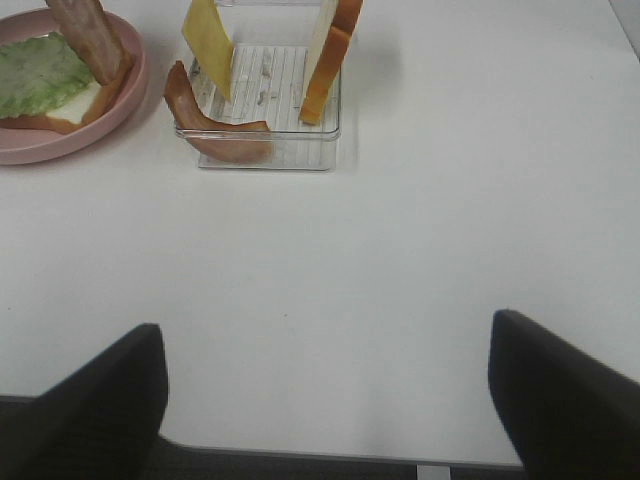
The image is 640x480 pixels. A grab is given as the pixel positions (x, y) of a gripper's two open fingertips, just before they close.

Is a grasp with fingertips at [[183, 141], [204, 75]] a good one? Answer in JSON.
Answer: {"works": false, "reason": "off_balance"}

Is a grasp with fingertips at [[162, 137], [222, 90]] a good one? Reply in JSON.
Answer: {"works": false, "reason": "slips"}

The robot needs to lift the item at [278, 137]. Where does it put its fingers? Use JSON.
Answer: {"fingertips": [[150, 118], [234, 106]]}

